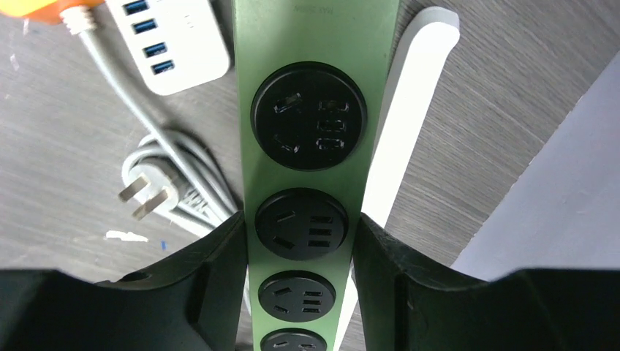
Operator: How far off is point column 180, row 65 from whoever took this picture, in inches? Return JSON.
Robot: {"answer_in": 6.9}
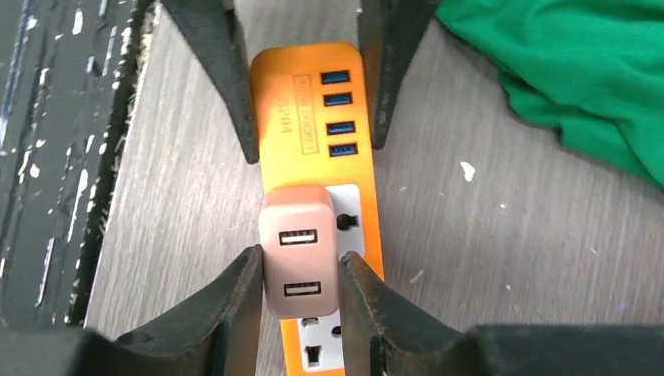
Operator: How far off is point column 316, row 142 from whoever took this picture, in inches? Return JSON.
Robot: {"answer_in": 7.3}
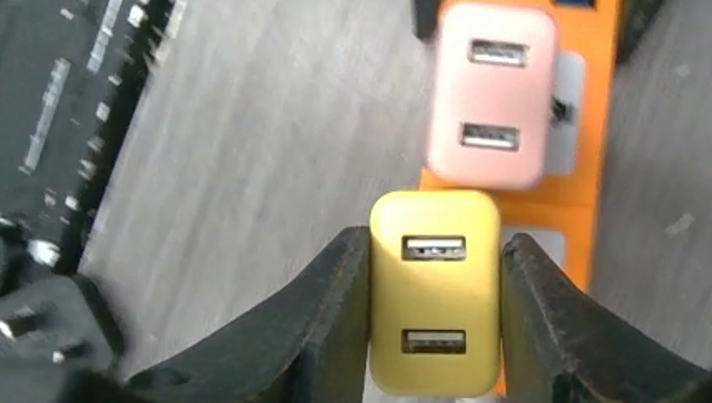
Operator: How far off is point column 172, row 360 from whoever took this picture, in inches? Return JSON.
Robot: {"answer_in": 3.4}
